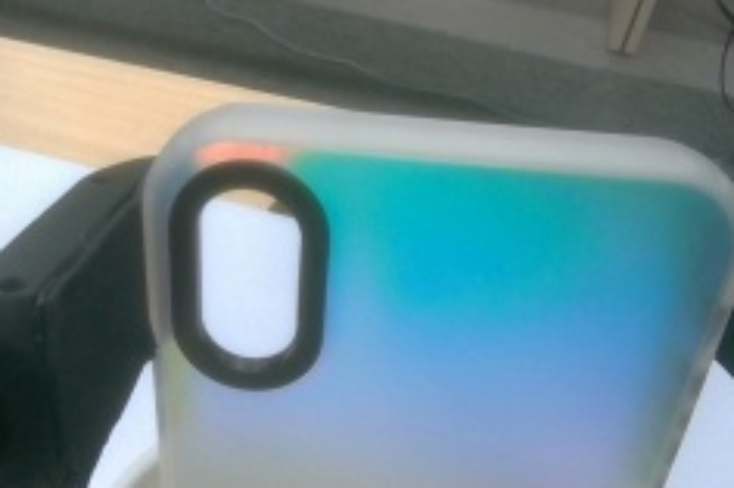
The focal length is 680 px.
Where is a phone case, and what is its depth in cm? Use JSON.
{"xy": [520, 259], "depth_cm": 7.8}
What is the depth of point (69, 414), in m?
0.07
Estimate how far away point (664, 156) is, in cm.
7.5
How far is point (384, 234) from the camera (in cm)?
7.7
